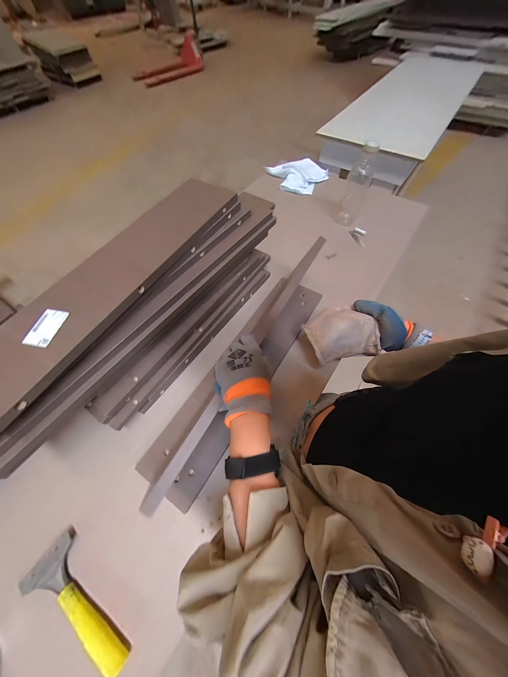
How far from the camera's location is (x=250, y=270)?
61.1cm

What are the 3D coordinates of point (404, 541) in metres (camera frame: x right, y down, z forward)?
(0.090, 0.122, 0.132)

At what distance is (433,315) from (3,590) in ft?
7.981

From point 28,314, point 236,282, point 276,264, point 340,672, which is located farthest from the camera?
point 276,264

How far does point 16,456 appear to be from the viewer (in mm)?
329

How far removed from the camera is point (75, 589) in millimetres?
361

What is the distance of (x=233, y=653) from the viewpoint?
151 mm

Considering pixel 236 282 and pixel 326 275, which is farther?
pixel 326 275

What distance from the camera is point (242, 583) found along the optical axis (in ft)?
0.564

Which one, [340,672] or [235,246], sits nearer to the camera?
[340,672]

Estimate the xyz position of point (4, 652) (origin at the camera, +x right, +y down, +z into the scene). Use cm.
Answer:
(-38.3, 48.3, 33.8)

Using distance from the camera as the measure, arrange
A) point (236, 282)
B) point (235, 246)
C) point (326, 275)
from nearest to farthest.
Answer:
1. point (235, 246)
2. point (236, 282)
3. point (326, 275)

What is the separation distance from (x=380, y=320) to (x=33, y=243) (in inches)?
105.64

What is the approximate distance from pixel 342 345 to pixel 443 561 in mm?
387

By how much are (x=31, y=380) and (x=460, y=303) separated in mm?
2410

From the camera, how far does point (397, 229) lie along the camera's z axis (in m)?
0.809

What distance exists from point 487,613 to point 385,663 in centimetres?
5.5

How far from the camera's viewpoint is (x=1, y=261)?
1.844 metres

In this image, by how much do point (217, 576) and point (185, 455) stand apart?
14.9 centimetres

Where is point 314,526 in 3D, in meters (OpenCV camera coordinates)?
(0.051, 0.161, 0.187)

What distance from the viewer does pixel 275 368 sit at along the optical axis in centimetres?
54.9

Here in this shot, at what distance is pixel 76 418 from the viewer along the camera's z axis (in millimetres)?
484

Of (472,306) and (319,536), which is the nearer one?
(319,536)
